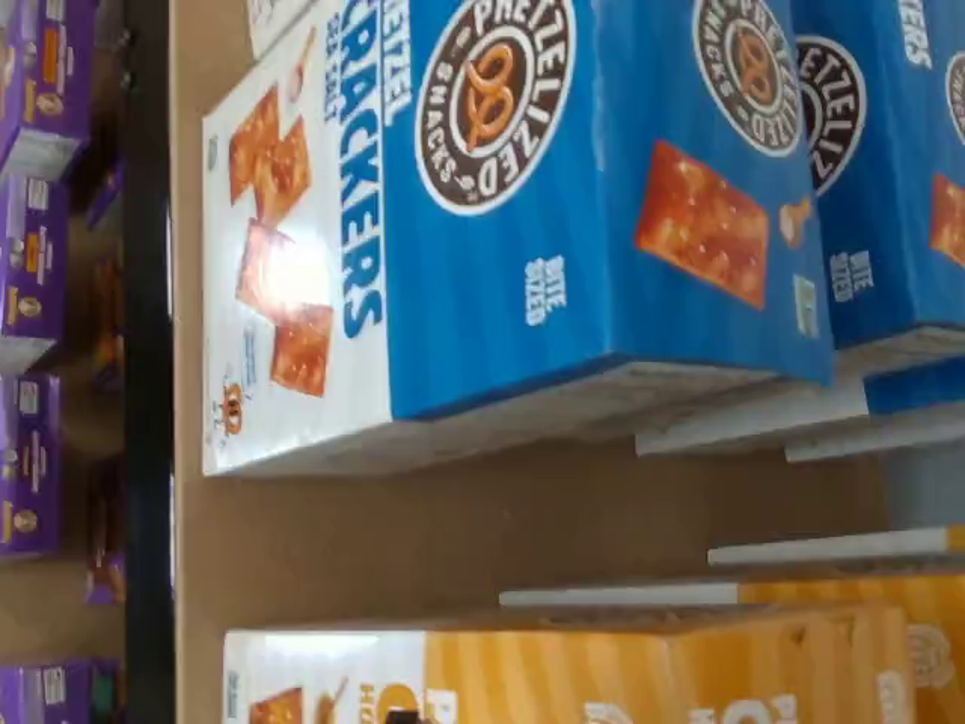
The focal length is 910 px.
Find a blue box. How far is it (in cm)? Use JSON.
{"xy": [597, 204], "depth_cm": 17.6}
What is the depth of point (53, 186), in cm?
77.1
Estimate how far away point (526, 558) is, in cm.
41.1
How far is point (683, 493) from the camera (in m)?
0.484
